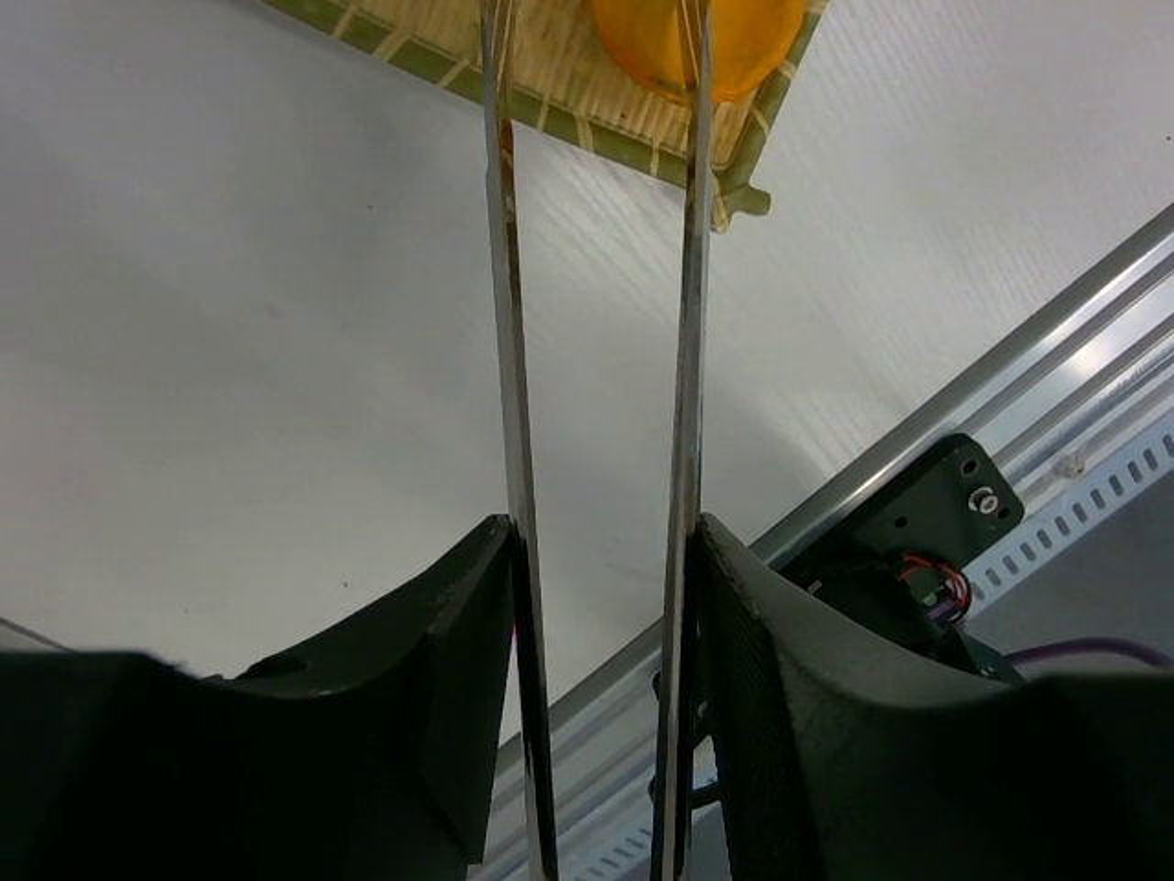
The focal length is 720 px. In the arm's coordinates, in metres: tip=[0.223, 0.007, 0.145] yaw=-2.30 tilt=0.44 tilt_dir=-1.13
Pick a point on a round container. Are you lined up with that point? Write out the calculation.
Round container: pixel (756, 32)
Going straight down, the gripper lands at: (540, 331)
Offset right in the picture ~ 0.064 m
Offset up in the picture ~ 0.096 m
Picture right, in the arm's axes = (cos(yaw), sin(yaw)) = (cos(-2.30), sin(-2.30)) = (-0.666, -0.746)
Picture up, in the arm's axes = (-sin(yaw), cos(yaw)) = (0.746, -0.666)
Move = offset right * picture right + offset up * picture up = 0.064 * (-0.666, -0.746) + 0.096 * (0.746, -0.666) = (0.029, -0.112) m
Target = tip + move = (0.223, 0.007) + (0.029, -0.112) = (0.252, -0.105) m
Distance to move = sqrt(0.029**2 + (-0.112)**2) = 0.116 m
Lined up (within 0.02 m)? 0.116 >= 0.02, so no
